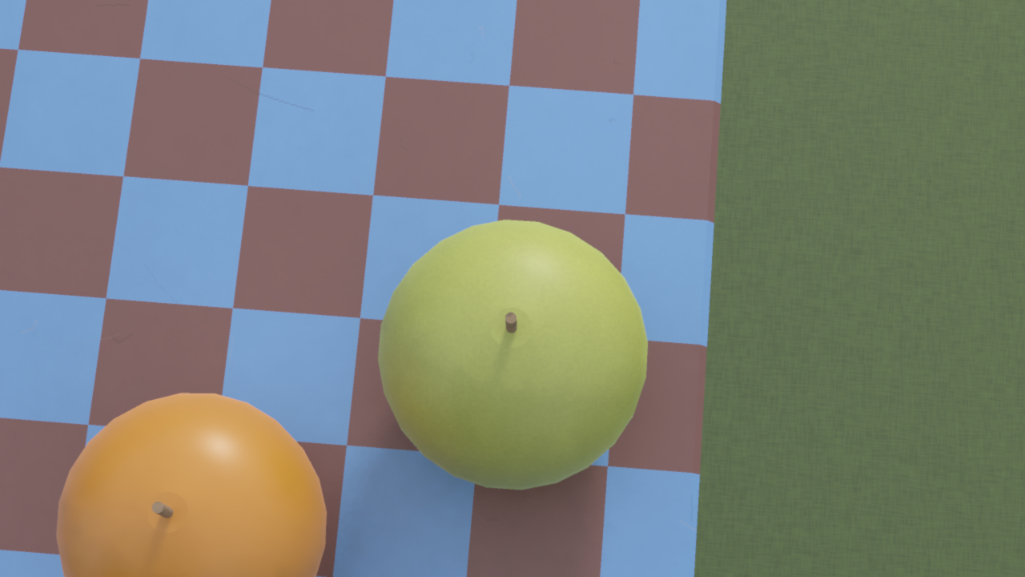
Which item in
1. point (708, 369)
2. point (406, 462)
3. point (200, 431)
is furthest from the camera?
point (708, 369)

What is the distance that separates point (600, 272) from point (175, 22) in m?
0.148

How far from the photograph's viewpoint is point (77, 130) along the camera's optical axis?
1.497ft

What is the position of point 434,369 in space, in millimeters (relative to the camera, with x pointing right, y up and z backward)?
(-18, -18, -384)

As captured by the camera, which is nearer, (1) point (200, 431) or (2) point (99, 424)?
(1) point (200, 431)

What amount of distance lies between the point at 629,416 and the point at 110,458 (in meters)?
0.119

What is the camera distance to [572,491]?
43.2 centimetres

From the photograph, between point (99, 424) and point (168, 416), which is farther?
point (99, 424)

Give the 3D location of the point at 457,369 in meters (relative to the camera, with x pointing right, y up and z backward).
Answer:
(-0.012, -0.018, -0.382)

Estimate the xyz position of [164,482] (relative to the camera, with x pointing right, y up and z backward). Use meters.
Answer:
(-0.077, -0.043, -0.376)

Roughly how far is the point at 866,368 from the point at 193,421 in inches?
39.40

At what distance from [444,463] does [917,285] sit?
99.9 centimetres

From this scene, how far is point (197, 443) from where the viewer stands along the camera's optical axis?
381mm

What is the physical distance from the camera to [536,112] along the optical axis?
456 mm

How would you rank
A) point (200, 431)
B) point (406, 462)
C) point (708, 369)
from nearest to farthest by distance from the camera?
1. point (200, 431)
2. point (406, 462)
3. point (708, 369)

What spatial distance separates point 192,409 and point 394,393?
0.152 ft

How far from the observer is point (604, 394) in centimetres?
38.7

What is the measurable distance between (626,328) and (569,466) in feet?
0.115

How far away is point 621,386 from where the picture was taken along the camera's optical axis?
0.391 m

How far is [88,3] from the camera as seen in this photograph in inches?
18.30

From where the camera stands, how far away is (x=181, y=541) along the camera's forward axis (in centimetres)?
37.3

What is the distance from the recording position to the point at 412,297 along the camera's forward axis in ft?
1.289
